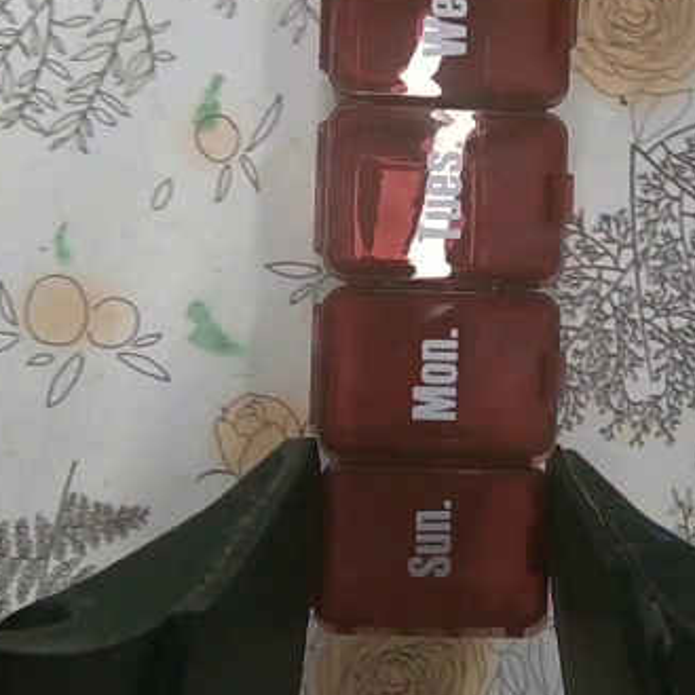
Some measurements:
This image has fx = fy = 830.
- What's the span of the cap near (431,197) along its longest direction in centimeters? Digits only.
= 4.0
- How far should the jaws open to grab the cap near (431,197) in centimeters? Digits only.
= 2.7
